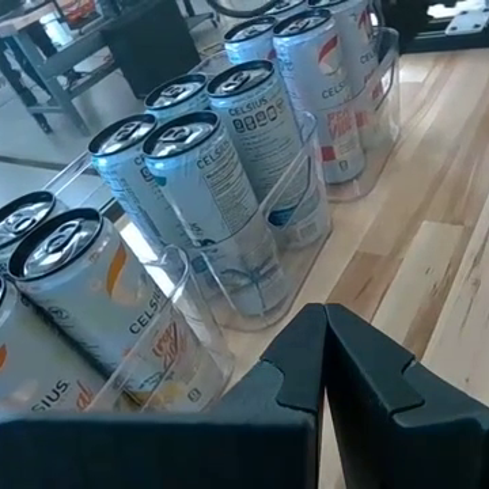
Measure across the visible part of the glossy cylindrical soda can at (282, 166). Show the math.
Actual size ~ 15.8 cm
Edge pixels: (233, 66), (318, 237)
Size in pixels = sqrt((318 - 233)**2 + (237 - 66)**2) = 191 px
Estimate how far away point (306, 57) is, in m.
0.369
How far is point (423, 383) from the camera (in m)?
0.066
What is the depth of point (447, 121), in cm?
48.7
